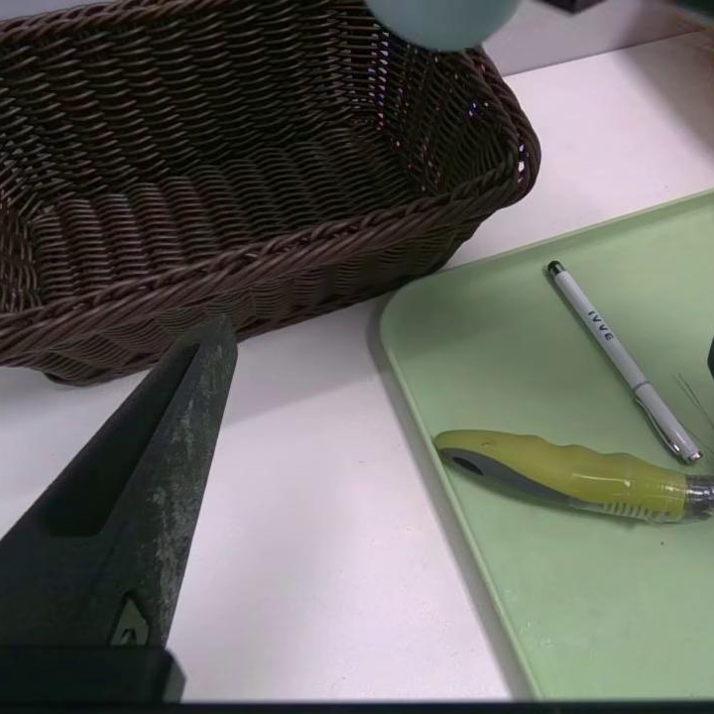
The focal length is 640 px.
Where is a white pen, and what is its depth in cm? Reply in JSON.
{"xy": [621, 358], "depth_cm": 34.7}
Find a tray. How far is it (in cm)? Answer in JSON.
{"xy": [631, 615], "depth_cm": 28.7}
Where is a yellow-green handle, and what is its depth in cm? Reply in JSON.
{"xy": [582, 477], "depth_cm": 29.2}
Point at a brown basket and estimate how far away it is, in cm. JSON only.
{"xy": [84, 249], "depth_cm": 37.7}
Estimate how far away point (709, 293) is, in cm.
37.9
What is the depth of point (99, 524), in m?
0.075
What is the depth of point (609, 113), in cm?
46.4
